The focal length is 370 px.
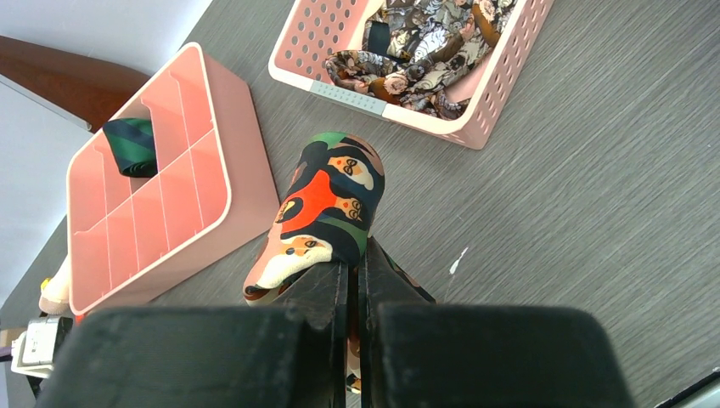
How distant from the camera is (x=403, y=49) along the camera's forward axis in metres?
0.341

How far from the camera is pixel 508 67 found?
27.5cm

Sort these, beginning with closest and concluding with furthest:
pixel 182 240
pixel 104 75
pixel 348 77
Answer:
pixel 348 77 < pixel 182 240 < pixel 104 75

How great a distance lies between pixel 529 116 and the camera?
0.995ft

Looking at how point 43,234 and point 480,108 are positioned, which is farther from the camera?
point 43,234

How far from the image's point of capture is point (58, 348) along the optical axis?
345 millimetres

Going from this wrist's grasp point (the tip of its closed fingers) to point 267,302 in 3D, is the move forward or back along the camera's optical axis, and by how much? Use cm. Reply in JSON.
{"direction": "back", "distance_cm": 3.9}

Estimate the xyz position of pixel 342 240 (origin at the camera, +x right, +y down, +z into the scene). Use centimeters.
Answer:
(-0.6, 1.1, 11.3)

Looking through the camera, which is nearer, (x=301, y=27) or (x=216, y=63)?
(x=301, y=27)

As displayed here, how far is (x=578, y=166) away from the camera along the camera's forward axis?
27.9 centimetres

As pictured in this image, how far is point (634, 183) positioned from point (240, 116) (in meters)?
0.385

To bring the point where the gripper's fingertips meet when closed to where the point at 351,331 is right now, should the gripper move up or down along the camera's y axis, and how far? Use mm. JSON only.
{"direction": "down", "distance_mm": 17}

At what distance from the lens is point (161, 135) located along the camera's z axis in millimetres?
467

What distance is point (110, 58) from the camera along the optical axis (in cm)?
57.5

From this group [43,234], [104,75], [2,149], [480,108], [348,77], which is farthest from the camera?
[43,234]

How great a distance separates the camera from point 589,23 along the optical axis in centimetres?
29.2

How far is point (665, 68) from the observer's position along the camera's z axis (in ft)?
0.860

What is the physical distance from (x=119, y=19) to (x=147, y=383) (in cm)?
68.6

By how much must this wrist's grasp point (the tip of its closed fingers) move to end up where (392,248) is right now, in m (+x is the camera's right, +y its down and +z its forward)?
(0.032, 0.024, 0.195)

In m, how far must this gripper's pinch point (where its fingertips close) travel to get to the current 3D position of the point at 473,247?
0.186

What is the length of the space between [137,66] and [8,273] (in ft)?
1.753

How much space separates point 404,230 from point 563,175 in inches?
5.45

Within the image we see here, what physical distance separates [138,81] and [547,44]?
0.584 meters

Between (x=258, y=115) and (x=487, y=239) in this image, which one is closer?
(x=487, y=239)

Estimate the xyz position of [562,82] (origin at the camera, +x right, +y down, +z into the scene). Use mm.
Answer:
(162, -100, 295)

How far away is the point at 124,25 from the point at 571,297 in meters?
0.682

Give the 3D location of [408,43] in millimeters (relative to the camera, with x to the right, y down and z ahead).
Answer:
(43, -149, 338)
